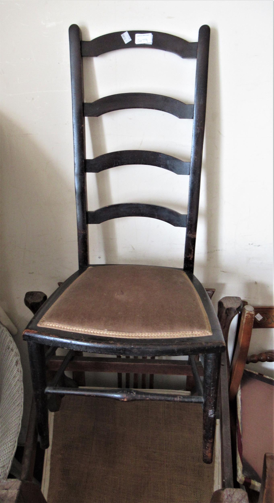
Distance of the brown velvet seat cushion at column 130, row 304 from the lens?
0.893 meters or so.
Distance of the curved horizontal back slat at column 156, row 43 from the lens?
0.993 meters or so.
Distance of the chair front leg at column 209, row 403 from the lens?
0.901 meters or so.
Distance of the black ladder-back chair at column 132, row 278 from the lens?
0.997 meters or so.
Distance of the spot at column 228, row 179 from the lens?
1.121 meters or so.
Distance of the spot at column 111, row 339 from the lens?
0.830 meters or so.
